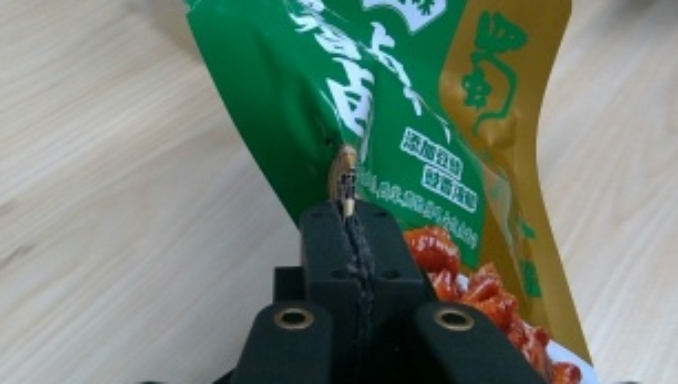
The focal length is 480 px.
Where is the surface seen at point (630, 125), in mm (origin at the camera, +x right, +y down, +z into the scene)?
(167, -38, 292)

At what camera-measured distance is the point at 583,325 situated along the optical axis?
0.701 ft

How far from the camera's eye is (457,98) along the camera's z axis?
17.0cm

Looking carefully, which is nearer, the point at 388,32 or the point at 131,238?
the point at 388,32

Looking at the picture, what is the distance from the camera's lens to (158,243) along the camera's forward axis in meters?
0.211

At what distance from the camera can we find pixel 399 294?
7.8 centimetres

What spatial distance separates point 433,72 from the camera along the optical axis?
16.4 cm

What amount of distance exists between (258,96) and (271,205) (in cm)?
11.9

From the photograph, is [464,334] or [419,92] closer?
[464,334]

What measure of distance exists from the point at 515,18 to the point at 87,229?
0.194 meters

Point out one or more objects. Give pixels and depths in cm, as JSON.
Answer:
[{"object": "bag", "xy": [386, 67], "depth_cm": 13.8}]

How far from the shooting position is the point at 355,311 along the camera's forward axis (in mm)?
78

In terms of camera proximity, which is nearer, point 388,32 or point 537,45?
point 388,32

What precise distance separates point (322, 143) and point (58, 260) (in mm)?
149

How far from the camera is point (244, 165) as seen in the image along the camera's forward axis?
243 mm

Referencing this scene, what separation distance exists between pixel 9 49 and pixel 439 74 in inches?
10.06

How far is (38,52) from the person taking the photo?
27.3cm

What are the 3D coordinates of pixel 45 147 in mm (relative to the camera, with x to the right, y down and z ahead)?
(-150, -23, 234)
